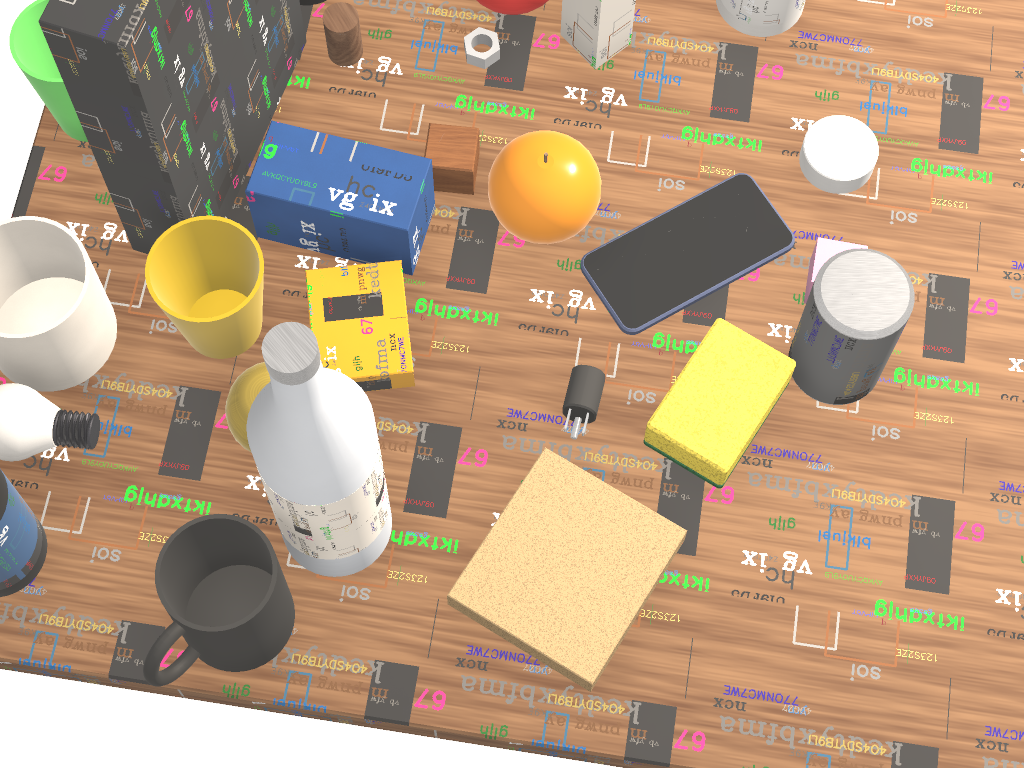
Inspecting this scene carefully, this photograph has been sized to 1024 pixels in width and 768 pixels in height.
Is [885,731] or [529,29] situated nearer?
[885,731]

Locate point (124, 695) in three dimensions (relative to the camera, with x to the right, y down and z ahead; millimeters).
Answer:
(-425, 342, 1987)

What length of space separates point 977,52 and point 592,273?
35.8cm

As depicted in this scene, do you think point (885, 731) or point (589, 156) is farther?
point (589, 156)

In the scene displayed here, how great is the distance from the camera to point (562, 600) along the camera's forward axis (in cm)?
120.2

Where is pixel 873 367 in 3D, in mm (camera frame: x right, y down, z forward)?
(244, -11, 1223)

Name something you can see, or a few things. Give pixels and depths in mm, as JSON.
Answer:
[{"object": "mug", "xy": [220, 591], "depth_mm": 1223}, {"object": "sponge", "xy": [719, 402], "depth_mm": 1243}]

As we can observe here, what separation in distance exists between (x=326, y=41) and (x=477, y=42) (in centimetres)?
11.6

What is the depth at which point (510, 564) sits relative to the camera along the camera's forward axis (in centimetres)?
121.1

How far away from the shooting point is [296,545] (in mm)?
1187

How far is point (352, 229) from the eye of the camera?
4.182 ft

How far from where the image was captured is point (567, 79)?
4.540 feet

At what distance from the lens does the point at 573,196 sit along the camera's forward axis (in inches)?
50.04

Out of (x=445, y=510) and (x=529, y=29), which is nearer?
(x=445, y=510)

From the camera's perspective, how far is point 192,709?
198.2cm

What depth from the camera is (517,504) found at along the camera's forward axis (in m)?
1.227

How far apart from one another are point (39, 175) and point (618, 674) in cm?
56.7

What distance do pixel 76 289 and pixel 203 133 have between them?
168mm
